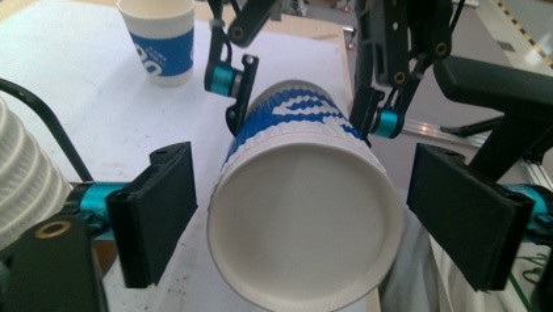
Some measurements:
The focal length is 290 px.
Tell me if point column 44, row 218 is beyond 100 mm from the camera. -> Yes.
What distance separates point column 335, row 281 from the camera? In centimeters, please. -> Point column 335, row 281 sits about 9.0 cm away.
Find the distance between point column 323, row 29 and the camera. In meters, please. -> It's about 0.529 m away.
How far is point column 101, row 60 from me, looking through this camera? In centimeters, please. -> It's about 37.8 cm away.
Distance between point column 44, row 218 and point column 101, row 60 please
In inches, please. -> The distance is about 11.2 in.
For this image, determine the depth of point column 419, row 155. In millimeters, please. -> That's 97 mm.
